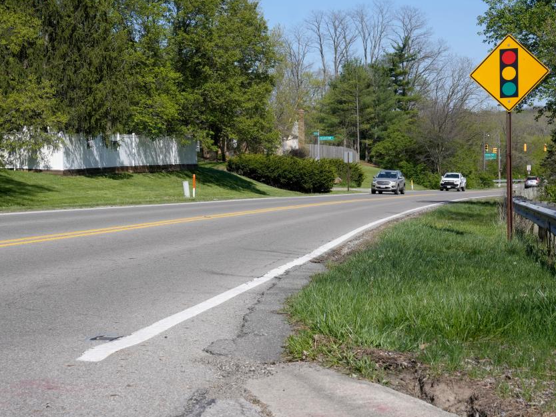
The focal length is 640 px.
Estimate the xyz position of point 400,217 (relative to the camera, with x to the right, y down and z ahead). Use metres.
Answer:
(3.73, 0.26, 19.42)

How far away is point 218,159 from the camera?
63.4 meters

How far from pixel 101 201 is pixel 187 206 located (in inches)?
280

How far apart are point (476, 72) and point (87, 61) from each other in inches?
1108

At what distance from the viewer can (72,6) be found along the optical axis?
34.4 metres

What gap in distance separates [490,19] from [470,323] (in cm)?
2991

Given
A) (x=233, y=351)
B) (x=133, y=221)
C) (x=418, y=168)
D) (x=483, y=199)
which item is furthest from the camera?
(x=418, y=168)

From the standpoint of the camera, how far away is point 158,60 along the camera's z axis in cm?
3982

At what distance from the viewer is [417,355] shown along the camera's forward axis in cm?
442

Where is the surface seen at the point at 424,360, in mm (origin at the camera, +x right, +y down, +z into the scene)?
(988, 1029, 4323)

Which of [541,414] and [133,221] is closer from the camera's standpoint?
[541,414]

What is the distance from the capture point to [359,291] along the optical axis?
6426 mm

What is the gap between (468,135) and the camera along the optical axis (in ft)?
261

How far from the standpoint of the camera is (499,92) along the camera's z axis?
10817 mm

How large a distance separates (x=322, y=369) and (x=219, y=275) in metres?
4.20

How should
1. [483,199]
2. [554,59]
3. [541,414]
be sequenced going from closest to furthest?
[541,414], [554,59], [483,199]

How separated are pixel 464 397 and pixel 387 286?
114 inches

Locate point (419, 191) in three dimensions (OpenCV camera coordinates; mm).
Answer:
(12188, -1435, 55154)

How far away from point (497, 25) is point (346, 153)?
719 inches

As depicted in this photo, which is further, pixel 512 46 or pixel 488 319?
pixel 512 46

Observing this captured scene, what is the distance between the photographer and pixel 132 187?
35422 millimetres

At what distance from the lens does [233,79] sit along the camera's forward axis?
4078cm
